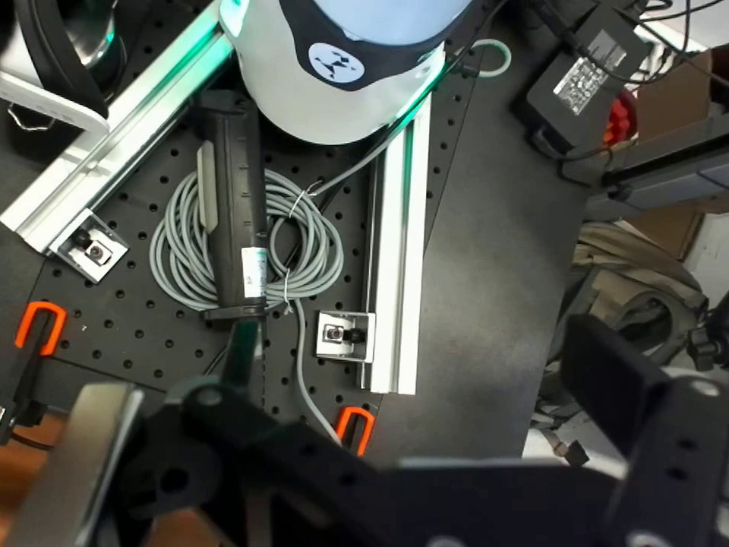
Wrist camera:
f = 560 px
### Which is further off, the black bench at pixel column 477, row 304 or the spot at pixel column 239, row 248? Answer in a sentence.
Between the spot at pixel column 239, row 248 and the black bench at pixel column 477, row 304, the one that lies farther from the camera is the black bench at pixel column 477, row 304.

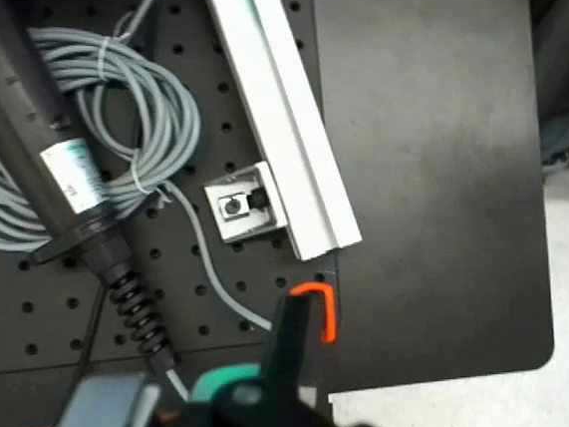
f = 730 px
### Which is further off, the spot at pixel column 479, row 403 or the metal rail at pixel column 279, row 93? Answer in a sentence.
Between the metal rail at pixel column 279, row 93 and the spot at pixel column 479, row 403, the one that lies farther from the camera is the spot at pixel column 479, row 403.

